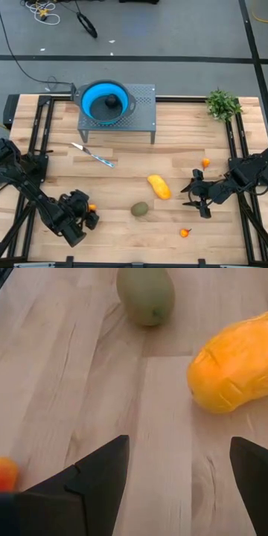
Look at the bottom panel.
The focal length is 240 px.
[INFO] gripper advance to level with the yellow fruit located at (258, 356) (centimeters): 5.1
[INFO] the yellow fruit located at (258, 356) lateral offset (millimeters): 48 to the right
